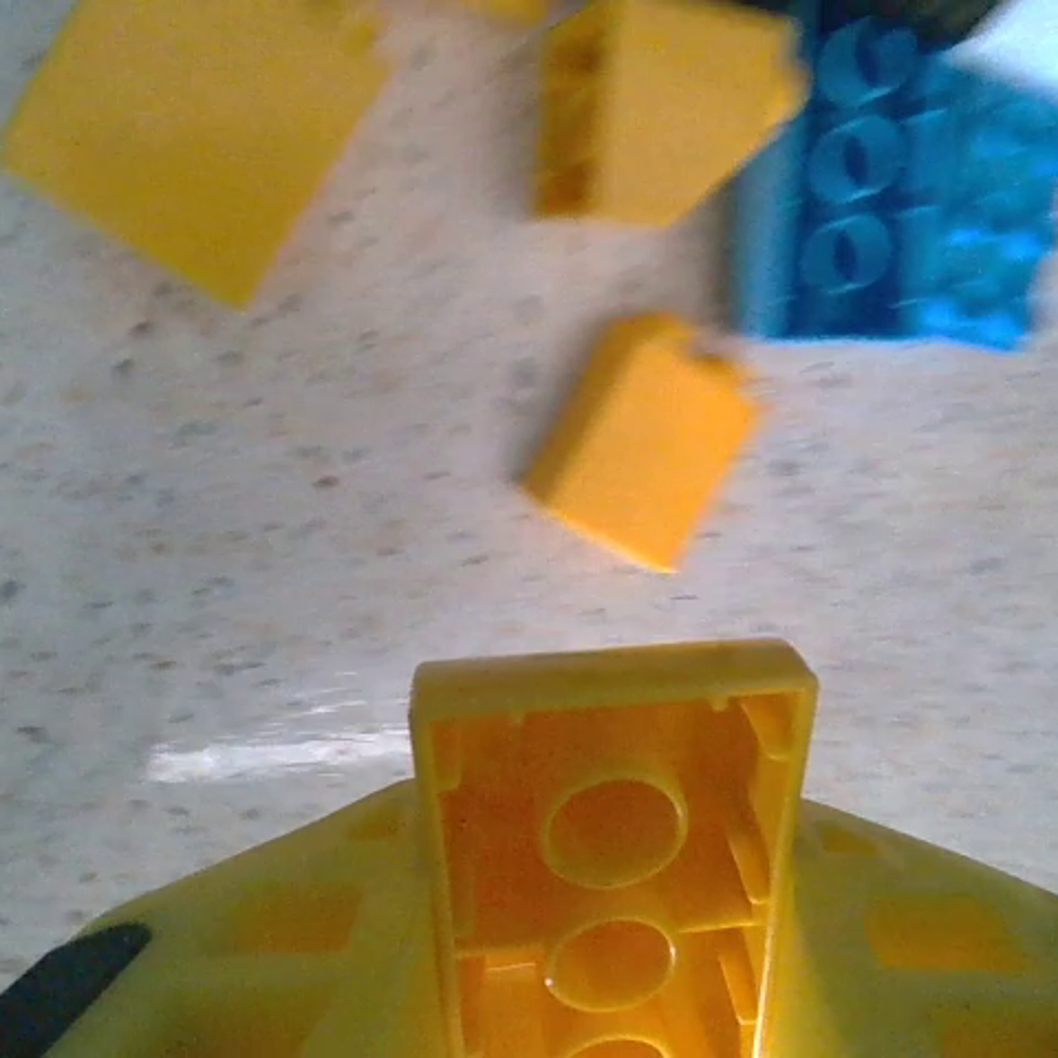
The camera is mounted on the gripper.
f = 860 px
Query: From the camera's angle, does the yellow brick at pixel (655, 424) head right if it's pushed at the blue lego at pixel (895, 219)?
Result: yes
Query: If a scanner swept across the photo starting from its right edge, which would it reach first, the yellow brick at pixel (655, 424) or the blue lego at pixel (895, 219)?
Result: the blue lego
